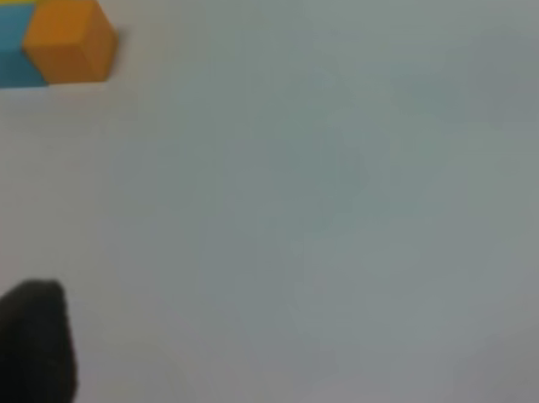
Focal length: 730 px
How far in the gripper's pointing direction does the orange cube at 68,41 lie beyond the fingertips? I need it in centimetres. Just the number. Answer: 33.6
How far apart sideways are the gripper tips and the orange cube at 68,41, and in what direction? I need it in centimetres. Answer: 15.1 left
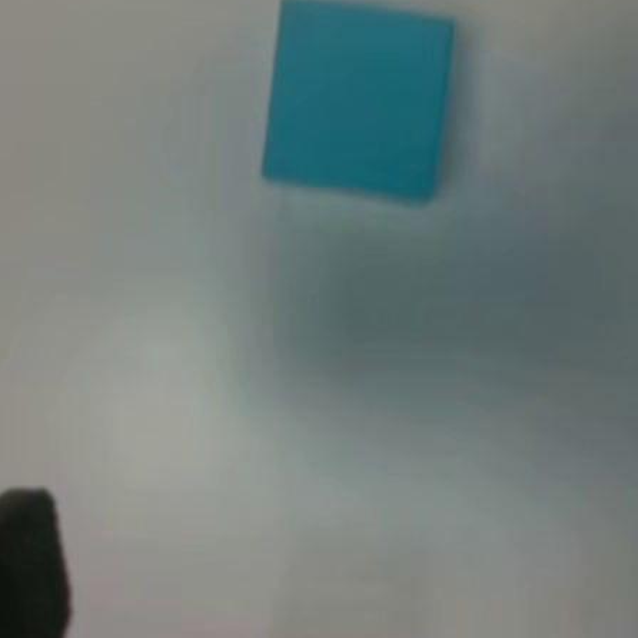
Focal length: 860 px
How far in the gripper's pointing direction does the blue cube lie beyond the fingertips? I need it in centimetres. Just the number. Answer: 9.7
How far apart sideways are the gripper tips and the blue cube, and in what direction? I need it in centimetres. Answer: 0.5 left
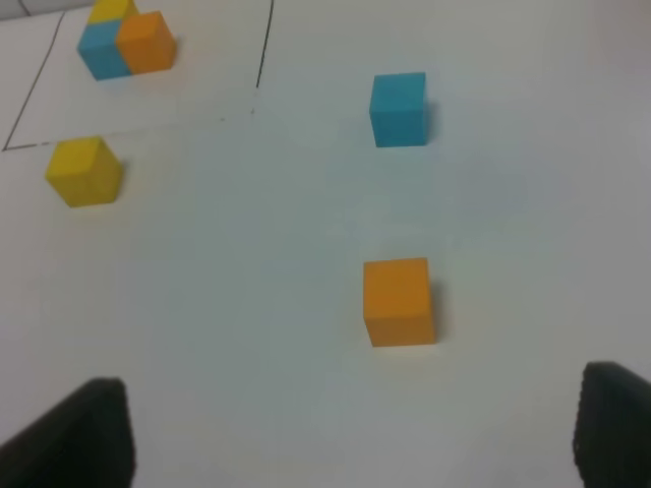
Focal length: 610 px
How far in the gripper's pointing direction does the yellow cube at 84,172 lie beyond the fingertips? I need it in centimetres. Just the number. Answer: 37.2
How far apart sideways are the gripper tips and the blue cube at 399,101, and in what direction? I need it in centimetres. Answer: 5.3 right
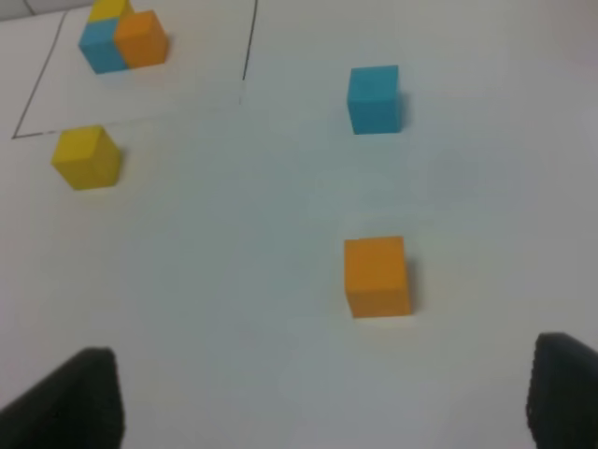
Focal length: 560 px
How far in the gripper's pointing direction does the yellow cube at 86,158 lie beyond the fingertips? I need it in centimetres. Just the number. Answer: 37.4
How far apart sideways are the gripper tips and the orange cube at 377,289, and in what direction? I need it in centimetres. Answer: 4.7 right
